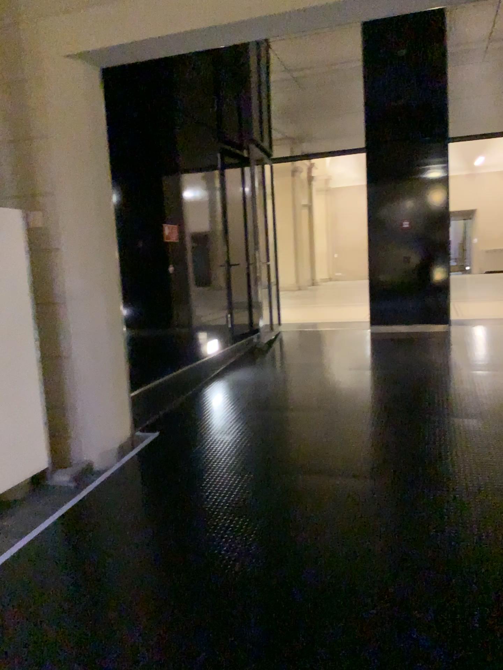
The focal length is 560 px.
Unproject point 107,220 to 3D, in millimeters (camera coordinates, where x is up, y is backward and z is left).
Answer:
(802, -4145, 1063)

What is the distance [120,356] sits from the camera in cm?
422

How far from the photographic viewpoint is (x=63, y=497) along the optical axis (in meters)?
3.62

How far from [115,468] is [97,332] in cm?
101

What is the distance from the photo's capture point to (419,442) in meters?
3.88

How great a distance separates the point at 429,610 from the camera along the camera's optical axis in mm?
2195

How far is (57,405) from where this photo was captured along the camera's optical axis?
14.0 feet

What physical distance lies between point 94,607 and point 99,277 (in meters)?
2.40

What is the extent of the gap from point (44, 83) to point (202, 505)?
308cm

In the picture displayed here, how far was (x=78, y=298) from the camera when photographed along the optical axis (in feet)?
13.6

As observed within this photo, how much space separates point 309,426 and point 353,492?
110cm

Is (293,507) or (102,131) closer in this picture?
(293,507)

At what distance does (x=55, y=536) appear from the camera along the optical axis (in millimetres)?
3027

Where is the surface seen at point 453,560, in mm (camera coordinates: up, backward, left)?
(-1044, -2502, -910)

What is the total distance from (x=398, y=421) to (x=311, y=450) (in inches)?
34.1

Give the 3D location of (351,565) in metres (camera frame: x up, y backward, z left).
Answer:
(-1.07, -2.52, -0.45)

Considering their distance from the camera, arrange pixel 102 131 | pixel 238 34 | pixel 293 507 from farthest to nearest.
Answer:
pixel 102 131
pixel 238 34
pixel 293 507

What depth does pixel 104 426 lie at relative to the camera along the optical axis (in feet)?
13.8

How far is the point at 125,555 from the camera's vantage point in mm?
2705

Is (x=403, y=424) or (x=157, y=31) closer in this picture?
(x=157, y=31)

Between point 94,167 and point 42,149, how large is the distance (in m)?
0.39

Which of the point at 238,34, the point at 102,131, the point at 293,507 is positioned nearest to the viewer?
the point at 293,507
